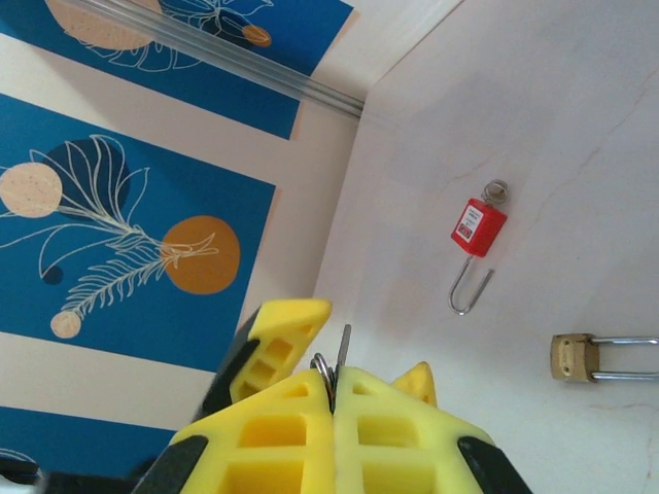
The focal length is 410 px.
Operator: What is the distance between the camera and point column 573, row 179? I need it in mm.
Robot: 312
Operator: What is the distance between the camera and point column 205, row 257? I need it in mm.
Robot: 825
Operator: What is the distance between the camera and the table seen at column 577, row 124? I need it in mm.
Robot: 324
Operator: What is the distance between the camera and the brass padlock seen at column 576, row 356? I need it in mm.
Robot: 255
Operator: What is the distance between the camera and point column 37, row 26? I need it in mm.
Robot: 758
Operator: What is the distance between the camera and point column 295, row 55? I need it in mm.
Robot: 826
